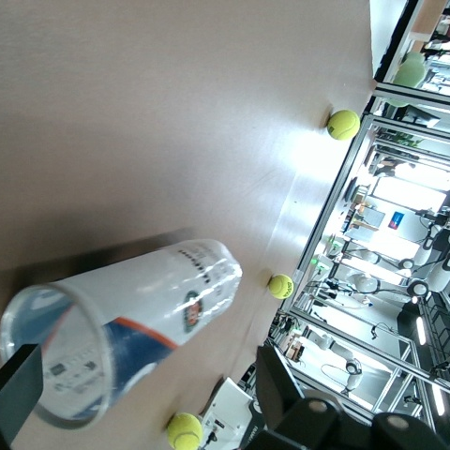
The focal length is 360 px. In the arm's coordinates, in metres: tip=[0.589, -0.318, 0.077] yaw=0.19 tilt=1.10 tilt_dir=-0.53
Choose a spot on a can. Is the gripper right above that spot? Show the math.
Can: at (105, 323)
Where the gripper would land: (84, 324)
Offset right in the image ≈ 0.007 m
Offset up in the image ≈ -0.001 m
Image right, in the arm's axes = (cos(yaw), sin(yaw)) = (cos(0.19), sin(0.19)) = (0.982, 0.189)
Image up, in the arm's axes = (-sin(yaw), cos(yaw)) = (-0.189, 0.982)
Move = offset right × image right + offset up × image up = 0.007 × (0.982, 0.189) + (-0.001) × (-0.189, 0.982) = (0.007, 0.000) m
Goal = tip + move = (0.589, -0.318) + (0.007, 0.000) = (0.596, -0.318) m
Distance to move = √(0.007² + 0.000²) = 0.007 m
Lined up (within 0.02 m)? 0.007 < 0.02, so yes
